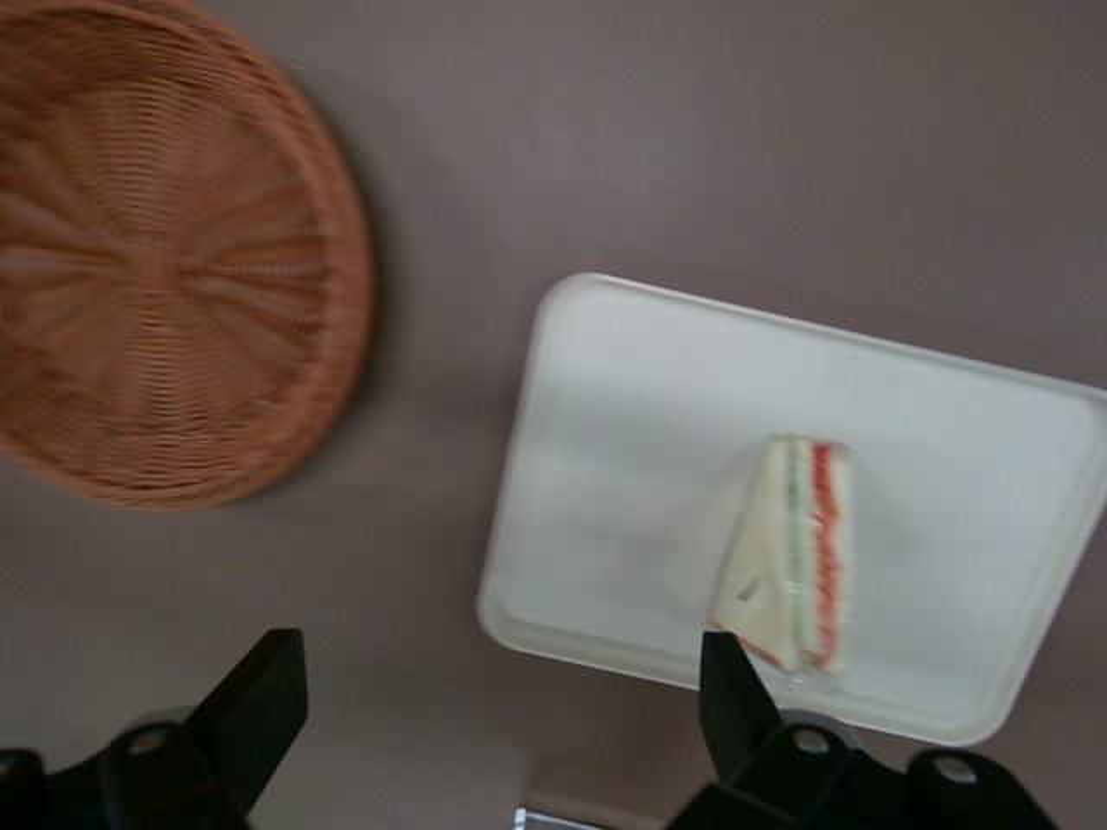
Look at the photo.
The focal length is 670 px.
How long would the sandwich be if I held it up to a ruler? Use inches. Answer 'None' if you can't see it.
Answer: 6.0 in
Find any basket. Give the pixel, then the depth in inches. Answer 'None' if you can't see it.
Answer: (165, 260), 16.5 in
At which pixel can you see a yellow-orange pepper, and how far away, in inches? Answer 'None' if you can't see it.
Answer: None
